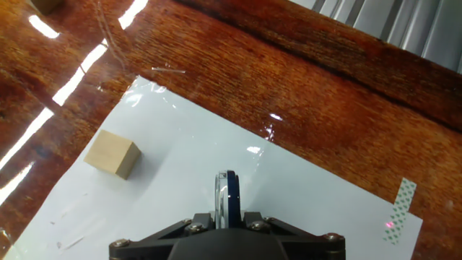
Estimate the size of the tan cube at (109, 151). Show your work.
Physical span ~ 3.8 cm
Opposite edges: (93, 143), (133, 164)
Span in the image = sqrt((133 - 93)**2 + (164 - 143)**2) = 45 px
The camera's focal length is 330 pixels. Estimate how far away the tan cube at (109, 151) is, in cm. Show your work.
Depth = focal length * physical span / span in the image = 330 * 3.8 / 45 = 27.9 cm
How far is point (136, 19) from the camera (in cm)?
35.8
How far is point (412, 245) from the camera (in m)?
0.278
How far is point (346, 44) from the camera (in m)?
0.351
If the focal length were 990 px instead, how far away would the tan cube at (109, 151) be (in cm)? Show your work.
Depth = focal length * physical span / span in the image = 990 * 3.8 / 45 = 83.6 cm
